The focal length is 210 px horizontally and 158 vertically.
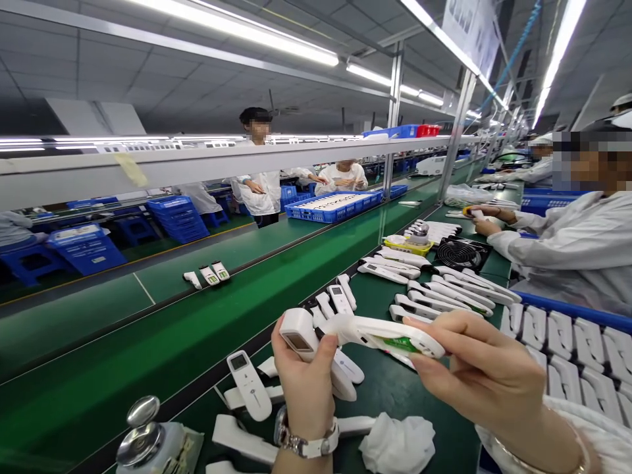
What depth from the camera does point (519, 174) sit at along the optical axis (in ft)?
6.41

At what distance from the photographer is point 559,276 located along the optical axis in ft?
2.37

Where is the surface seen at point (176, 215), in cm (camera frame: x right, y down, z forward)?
(-194.2, -39.8, 270.6)

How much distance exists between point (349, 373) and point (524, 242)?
0.73 meters

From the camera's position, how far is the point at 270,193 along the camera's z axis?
71.55 inches

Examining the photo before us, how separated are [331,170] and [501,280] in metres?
1.42

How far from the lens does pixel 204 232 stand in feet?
9.65

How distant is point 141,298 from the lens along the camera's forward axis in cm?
64.4

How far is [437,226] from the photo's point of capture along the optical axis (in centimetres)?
101.1

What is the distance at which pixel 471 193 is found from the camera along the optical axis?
1.27 meters

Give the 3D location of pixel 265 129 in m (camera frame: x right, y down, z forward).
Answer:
(-0.387, -1.074, 1.538)

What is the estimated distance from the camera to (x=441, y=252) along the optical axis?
2.290 ft

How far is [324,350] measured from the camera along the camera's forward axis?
218 mm

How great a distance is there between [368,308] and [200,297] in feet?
1.68

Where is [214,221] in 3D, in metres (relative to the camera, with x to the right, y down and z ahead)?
(-1.688, -0.337, 3.272)
